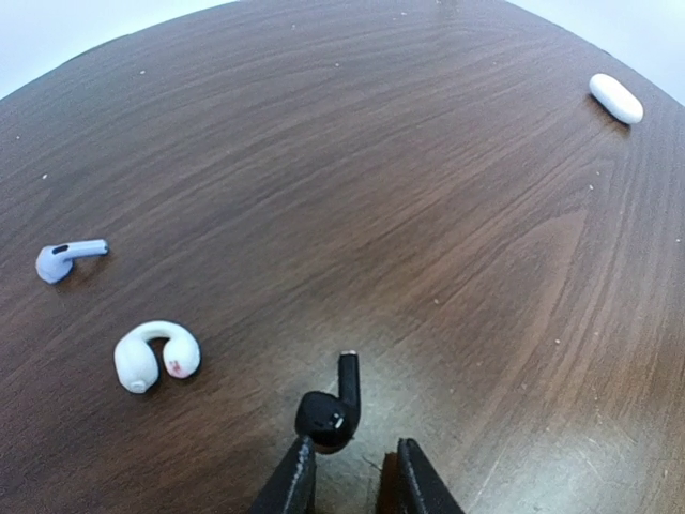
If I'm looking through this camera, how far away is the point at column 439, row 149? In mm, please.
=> 183
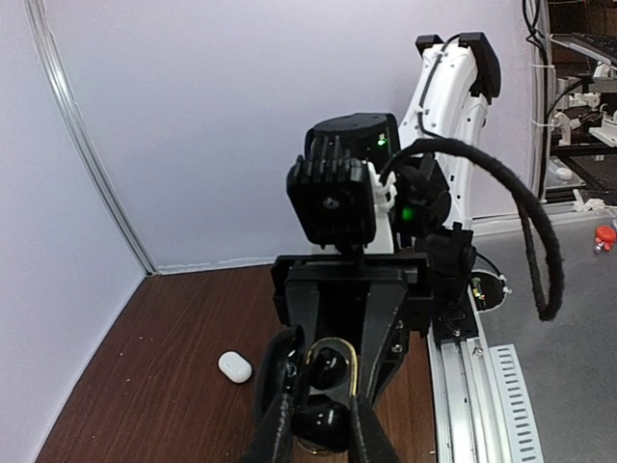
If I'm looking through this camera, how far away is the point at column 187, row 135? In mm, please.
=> 634
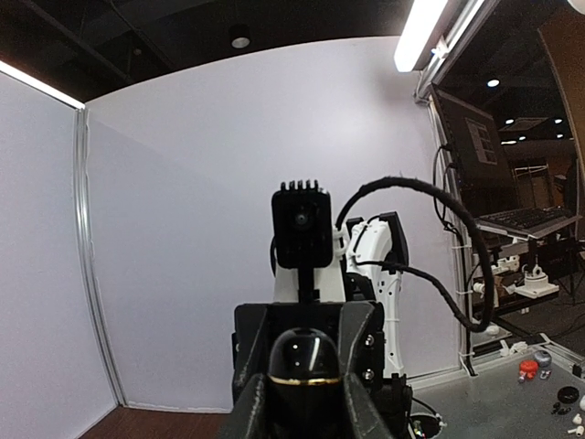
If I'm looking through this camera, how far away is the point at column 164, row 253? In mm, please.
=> 763
